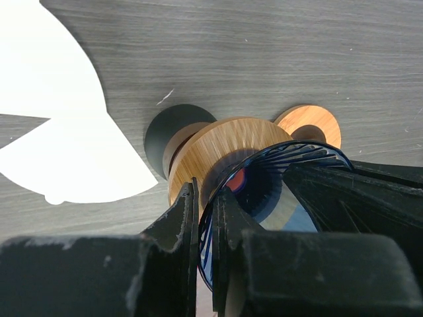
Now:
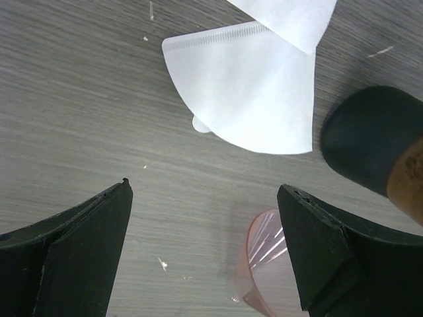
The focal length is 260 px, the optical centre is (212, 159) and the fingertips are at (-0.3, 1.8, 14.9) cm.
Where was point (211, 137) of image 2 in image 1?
[68, 204]
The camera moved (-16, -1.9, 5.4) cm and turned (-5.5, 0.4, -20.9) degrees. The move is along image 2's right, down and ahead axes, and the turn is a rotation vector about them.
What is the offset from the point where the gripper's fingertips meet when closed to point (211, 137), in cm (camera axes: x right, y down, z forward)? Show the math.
Match in image 1: (68, 204)
Lens distortion: small
Without the rotation = (68, 204) rotated by (5.5, -0.4, 20.9) degrees = (64, 125)
Disparity in x = 64 - 211 = -147 px
Pixels from centre = 64 - 212 = -148 px
Depth = (focal length * move right - pixels from centre * move ahead) / disparity = (260 * (-16) - (-148) * 5.4) / (-147) = (-4160 - (-799.2)) / (-147) = -3360.8 / (-147) = 22.9 cm
Right of the camera = (x - centre x) * depth / focal length = (211 - 212) * 22.9 / 260 = -0.1 cm
Down from the camera = (y - centre y) * depth / focal length = (137 - 159) * 22.9 / 260 = -1.9 cm
From the fingertips = (right, down, depth) - fingertips = (-0.1, -1.9, 22.9) - (-0.3, 1.8, 14.9) = (0.2, -3.7, 8.0) cm
If I closed now, would that point be between the fingertips? no
